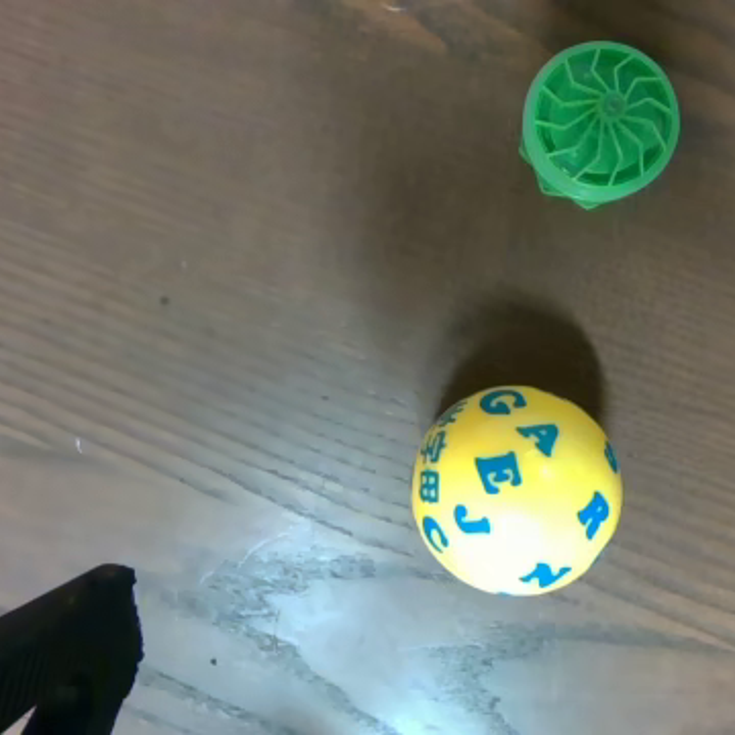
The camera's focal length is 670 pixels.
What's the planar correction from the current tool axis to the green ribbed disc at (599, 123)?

0.051 m to the right and 0.049 m up

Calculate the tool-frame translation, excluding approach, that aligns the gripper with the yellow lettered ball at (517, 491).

0.020 m to the right and 0.039 m down

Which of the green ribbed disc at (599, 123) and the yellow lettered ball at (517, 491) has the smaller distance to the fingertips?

the yellow lettered ball

